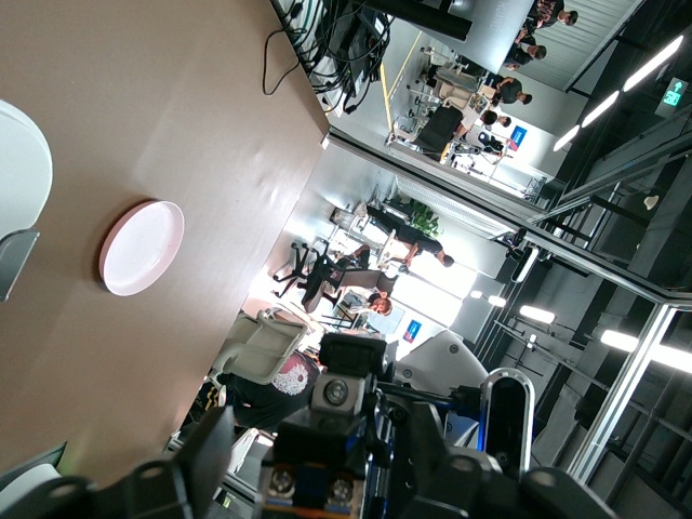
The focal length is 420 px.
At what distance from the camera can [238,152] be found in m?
0.913

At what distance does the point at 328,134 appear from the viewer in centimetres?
139.8

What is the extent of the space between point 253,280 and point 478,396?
1.233 m

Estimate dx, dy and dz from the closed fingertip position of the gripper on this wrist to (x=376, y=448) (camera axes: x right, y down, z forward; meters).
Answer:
(0.022, 0.020, 0.022)

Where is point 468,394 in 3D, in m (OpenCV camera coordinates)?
(0.073, 0.080, 0.257)

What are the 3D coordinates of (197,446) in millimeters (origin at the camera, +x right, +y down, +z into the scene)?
(-46, 55, 126)

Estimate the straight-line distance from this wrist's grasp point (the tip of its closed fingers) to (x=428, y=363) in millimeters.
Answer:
169

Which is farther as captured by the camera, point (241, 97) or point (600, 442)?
point (600, 442)

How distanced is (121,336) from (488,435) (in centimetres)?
80.6

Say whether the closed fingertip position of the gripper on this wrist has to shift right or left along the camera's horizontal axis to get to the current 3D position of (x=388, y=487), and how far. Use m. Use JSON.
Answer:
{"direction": "right", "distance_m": 0.028}

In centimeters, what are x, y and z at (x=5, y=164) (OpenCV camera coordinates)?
(-24.5, -7.1, 29.7)

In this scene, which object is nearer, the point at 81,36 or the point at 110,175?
the point at 81,36

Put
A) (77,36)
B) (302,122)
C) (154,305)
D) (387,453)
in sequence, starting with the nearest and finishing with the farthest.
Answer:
(387,453) → (77,36) → (154,305) → (302,122)

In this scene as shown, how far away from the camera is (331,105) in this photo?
125.0 centimetres

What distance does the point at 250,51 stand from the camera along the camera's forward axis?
2.529 feet

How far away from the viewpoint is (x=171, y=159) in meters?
0.712

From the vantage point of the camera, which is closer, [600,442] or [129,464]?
[129,464]

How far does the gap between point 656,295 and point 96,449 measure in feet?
5.213

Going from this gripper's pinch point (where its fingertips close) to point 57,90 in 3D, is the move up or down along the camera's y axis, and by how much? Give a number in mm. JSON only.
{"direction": "up", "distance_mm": 258}

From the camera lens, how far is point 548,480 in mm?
101

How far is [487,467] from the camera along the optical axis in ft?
0.364

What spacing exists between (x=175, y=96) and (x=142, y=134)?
82 mm

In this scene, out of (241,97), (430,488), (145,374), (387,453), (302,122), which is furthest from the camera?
(302,122)

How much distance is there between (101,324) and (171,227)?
214mm

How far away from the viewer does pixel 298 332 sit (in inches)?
94.78

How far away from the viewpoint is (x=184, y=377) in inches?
49.19

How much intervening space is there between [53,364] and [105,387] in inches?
7.91
